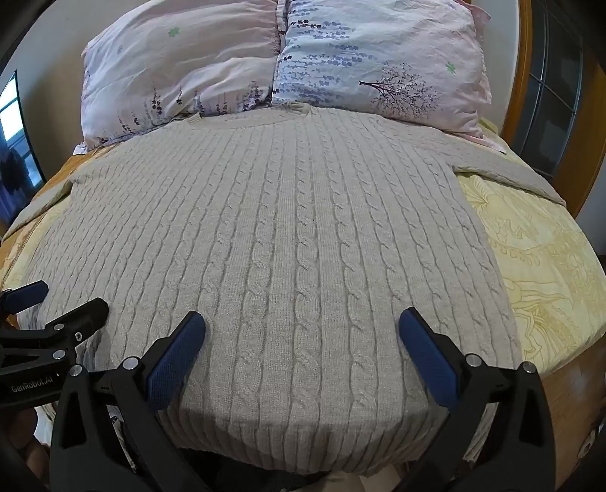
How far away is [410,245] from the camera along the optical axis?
5.60 inches

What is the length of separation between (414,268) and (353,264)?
38 mm

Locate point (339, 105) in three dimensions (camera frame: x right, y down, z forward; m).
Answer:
(0.062, -0.236, 0.336)

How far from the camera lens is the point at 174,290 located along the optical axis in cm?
12.0

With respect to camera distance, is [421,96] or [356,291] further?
[421,96]

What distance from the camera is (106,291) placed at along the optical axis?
0.116 m

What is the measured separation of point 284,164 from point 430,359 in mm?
198

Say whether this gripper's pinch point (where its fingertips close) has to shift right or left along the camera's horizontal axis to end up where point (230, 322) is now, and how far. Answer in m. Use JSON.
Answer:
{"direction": "left", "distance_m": 0.037}

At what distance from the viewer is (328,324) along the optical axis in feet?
0.356

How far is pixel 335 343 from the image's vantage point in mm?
102

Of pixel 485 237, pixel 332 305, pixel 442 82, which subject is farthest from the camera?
pixel 442 82

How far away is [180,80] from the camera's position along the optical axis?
0.316 meters

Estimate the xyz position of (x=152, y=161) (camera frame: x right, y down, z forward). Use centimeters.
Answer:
(-19.9, -11.2, 24.9)

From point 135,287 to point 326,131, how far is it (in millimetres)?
275

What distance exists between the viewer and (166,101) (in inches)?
13.09

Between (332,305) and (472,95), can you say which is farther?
(472,95)

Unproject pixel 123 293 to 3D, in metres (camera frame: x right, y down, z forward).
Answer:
(-0.115, 0.031, 0.116)

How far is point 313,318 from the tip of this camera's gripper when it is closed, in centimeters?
1.9

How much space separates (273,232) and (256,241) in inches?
0.51

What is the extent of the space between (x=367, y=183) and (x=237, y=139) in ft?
0.589

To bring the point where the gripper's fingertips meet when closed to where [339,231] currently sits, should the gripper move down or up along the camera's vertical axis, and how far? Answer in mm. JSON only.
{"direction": "up", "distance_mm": 46}

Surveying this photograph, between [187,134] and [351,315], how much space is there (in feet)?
1.138

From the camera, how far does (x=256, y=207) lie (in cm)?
16.9

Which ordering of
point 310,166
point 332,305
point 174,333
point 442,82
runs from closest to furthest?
point 174,333
point 332,305
point 310,166
point 442,82

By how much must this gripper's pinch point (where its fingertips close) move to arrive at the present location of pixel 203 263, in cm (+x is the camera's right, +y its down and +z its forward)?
(-6.1, -2.6, 0.4)

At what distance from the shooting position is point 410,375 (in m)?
0.089

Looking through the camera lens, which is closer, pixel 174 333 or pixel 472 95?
pixel 174 333
